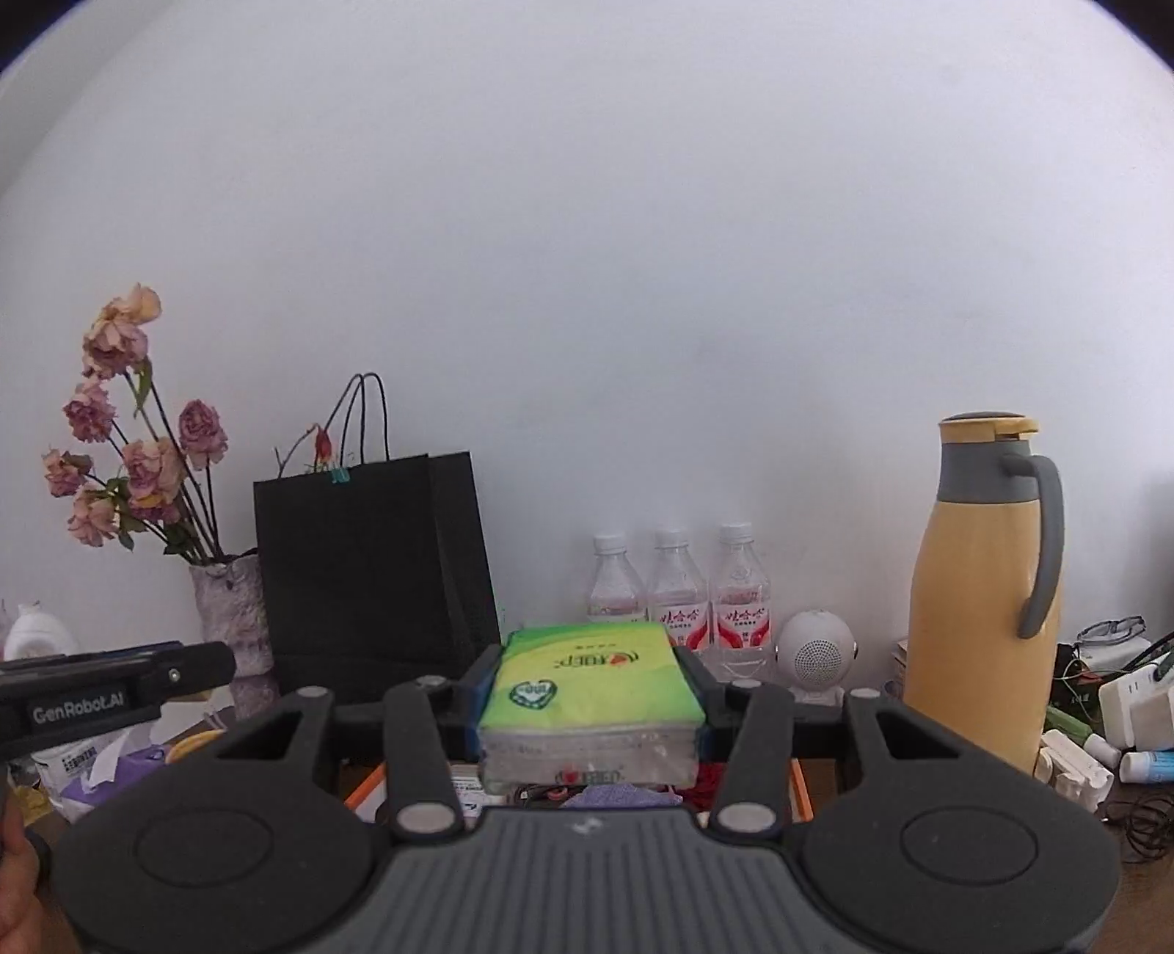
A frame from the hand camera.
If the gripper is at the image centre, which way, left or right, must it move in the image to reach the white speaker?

Right

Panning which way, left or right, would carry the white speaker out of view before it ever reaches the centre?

Left

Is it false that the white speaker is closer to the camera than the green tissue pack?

Yes

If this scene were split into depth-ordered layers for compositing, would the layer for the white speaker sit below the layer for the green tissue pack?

Yes

